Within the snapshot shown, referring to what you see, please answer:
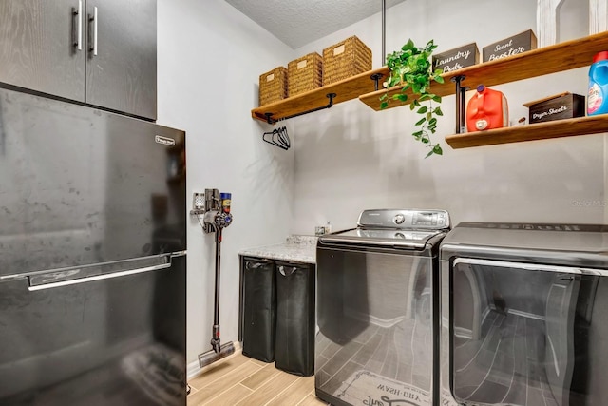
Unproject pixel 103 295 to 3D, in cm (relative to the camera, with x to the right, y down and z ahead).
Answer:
(-92, 42, 129)

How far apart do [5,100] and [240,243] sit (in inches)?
67.5

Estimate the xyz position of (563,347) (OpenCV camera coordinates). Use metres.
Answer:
(1.06, 0.59, 1.15)

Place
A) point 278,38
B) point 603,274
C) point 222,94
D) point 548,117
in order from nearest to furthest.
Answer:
1. point 603,274
2. point 548,117
3. point 222,94
4. point 278,38

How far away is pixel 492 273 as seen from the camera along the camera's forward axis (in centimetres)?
127

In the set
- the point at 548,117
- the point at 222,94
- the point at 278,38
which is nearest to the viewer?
the point at 548,117

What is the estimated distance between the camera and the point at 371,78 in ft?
6.63

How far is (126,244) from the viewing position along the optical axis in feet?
4.52

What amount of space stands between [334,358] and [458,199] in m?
1.47

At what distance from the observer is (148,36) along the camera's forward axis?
5.25 feet

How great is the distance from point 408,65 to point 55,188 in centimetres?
190

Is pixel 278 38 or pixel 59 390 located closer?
pixel 59 390

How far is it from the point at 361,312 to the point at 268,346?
1.00m

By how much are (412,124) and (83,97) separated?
7.28 ft

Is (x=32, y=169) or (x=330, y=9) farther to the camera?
(x=330, y=9)

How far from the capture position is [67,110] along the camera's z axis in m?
1.20

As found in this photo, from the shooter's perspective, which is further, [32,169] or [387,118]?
[387,118]

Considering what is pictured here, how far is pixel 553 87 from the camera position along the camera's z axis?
1.84 meters

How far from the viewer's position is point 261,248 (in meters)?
2.57

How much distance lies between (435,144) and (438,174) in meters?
0.25

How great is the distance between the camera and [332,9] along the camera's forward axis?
8.10ft

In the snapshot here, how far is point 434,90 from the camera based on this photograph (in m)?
1.95

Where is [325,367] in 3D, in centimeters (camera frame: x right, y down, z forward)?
(14, 105, 181)
